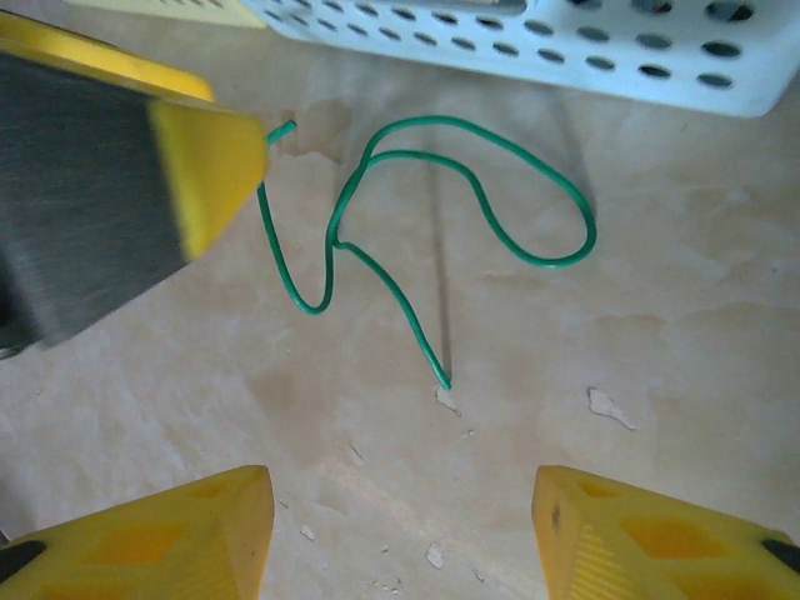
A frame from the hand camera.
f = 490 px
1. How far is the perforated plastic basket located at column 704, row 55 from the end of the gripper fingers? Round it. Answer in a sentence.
From the end effector fingertips to the perforated plastic basket located at column 704, row 55 it is 12 centimetres.
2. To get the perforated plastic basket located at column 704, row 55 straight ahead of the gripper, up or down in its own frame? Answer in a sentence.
To aim directly at the perforated plastic basket located at column 704, row 55, the end effector must shift, in its own frame, up.
